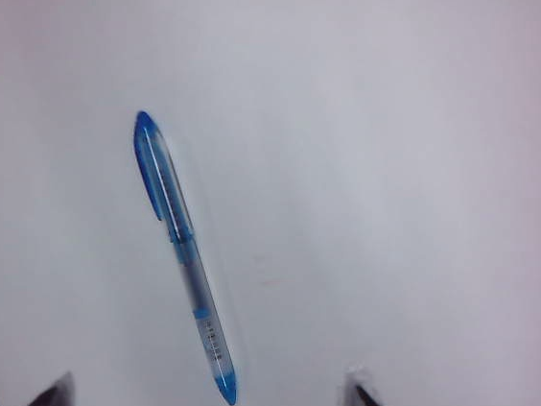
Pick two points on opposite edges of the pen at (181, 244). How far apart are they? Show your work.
Physical size ≈ 15.5 cm
Edges: (138, 113), (235, 403)
Apparent size = √((235 - 138)² + (403 - 113)²) = 306 px
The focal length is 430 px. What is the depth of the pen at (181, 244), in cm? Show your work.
Depth = focal length × physical size / apparent size = 430 × 15.5 / 306 = 21.8 cm
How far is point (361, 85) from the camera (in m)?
0.220
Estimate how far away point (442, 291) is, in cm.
22.3
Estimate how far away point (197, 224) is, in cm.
22.7
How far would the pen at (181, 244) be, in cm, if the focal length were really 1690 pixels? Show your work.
Depth = focal length × physical size / apparent size = 1690 × 15.5 / 306 = 85.6 cm
